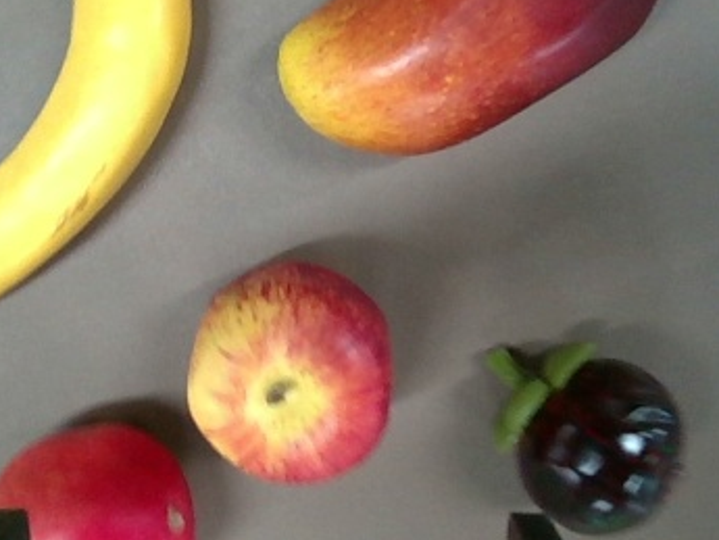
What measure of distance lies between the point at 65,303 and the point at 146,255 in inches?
1.55

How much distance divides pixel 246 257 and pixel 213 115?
0.06 meters

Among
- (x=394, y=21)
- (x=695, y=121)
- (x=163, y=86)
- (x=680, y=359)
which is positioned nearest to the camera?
(x=394, y=21)

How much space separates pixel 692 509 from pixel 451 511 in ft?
0.32

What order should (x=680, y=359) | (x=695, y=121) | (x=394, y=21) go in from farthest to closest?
(x=680, y=359), (x=695, y=121), (x=394, y=21)

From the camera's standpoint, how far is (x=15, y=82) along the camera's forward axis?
0.963 feet

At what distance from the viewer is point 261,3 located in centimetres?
28.5

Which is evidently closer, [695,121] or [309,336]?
[309,336]

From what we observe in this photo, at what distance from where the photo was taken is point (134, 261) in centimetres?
31.1

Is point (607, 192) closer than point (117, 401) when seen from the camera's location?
Yes

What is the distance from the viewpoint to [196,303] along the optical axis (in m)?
0.32

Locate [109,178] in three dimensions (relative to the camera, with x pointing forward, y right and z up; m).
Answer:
(0.269, -0.085, 0.031)

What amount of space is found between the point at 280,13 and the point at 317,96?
0.177ft

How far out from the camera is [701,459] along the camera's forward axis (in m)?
0.33

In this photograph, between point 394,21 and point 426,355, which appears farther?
point 426,355

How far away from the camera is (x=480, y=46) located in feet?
0.77

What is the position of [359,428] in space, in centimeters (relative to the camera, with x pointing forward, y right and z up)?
(26.0, 0.0, -5.0)

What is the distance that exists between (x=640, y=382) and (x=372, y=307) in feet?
0.31

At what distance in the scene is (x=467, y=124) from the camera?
25.1 centimetres

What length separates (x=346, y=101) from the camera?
248mm

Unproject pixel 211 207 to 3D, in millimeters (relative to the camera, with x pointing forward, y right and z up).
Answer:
(305, -56, 24)

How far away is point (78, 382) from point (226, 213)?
0.09 meters

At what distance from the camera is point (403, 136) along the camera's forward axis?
0.25m
